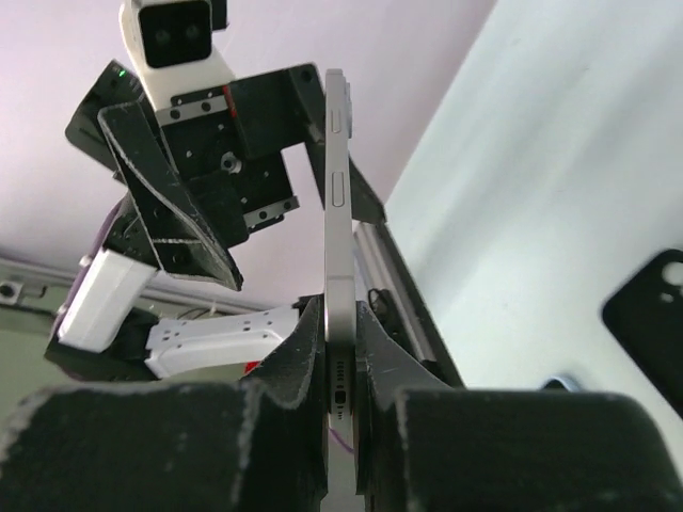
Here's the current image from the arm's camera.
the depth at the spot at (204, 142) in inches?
Around 10.9 in.

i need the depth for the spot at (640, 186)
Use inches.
13.0 in or so.

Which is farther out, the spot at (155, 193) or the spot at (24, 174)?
That would be the spot at (24, 174).

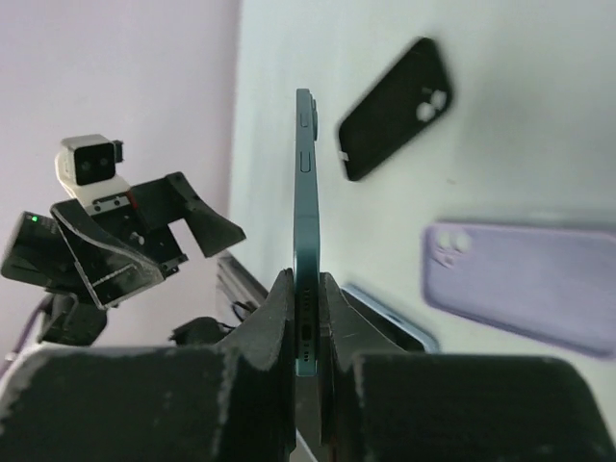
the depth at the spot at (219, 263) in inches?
Around 35.6 in.

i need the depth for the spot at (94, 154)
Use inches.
14.3 in or so.

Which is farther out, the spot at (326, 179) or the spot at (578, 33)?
That would be the spot at (326, 179).

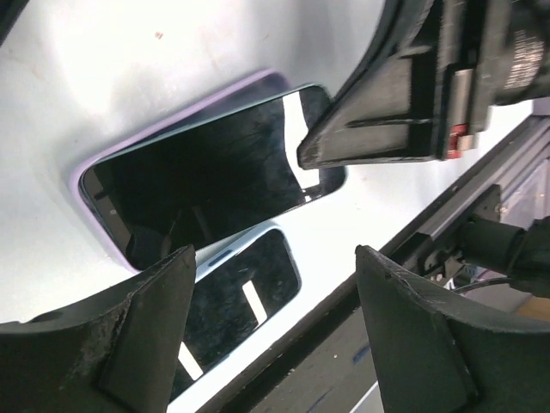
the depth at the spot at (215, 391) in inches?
Around 10.5 in.

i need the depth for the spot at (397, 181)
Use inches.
13.8 in or so.

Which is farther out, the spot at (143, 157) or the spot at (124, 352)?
That would be the spot at (143, 157).

